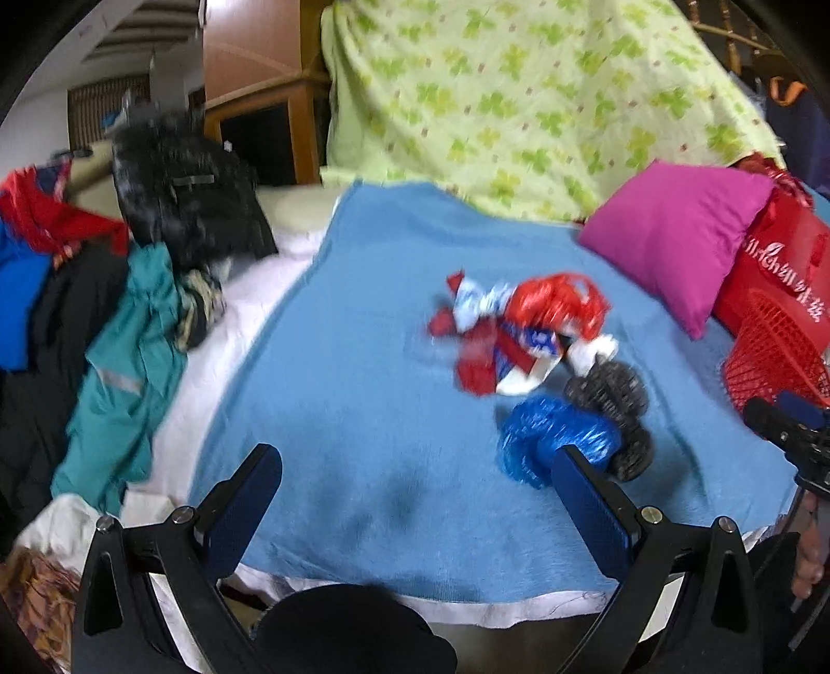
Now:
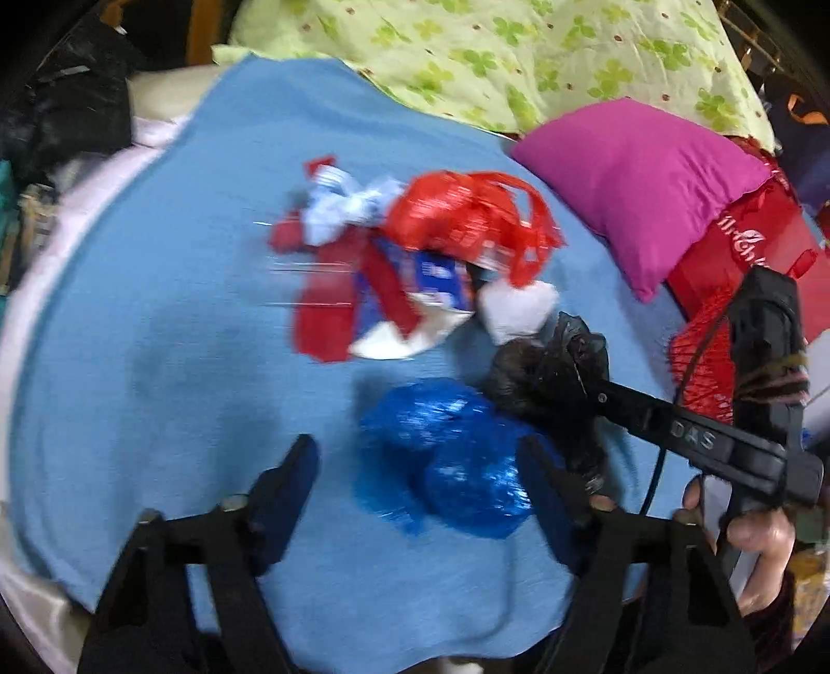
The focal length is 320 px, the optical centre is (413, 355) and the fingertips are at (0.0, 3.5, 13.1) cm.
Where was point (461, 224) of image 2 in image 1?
[549, 309]
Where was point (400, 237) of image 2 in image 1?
[515, 320]
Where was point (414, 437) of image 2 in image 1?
[530, 430]
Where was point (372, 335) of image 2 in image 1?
[507, 376]
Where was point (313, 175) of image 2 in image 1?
[455, 286]
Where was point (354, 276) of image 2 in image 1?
[491, 345]
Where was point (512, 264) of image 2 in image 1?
[582, 327]
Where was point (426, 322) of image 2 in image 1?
[537, 364]
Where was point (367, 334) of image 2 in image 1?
[504, 377]
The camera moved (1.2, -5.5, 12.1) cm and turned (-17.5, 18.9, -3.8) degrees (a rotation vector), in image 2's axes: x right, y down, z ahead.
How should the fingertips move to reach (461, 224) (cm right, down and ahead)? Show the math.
Match in image 1: (549, 309)
Lens distortion: too large to triangulate
Depth by eye ≈ 15.1 cm
Right of the camera ≈ 2.5 cm
Down from the camera ≈ -6.7 cm
From the fingertips = (right, down, depth) − fingertips = (2.5, -6.7, 15.1) − (0.0, 3.5, 13.1) = (2.5, -10.2, 2.0) cm
Between the fingers? no
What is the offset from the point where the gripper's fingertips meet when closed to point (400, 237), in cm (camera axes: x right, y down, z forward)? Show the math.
Match in image 1: (515, 320)
Lens distortion: too large to triangulate
Depth by eye ≈ 14.8 cm
Right of the camera ≈ -0.6 cm
Down from the camera ≈ -5.8 cm
From the fingertips = (right, down, depth) − fingertips = (-0.6, -5.8, 14.8) − (0.0, 3.5, 13.1) = (-0.6, -9.3, 1.7) cm
Between the fingers? no
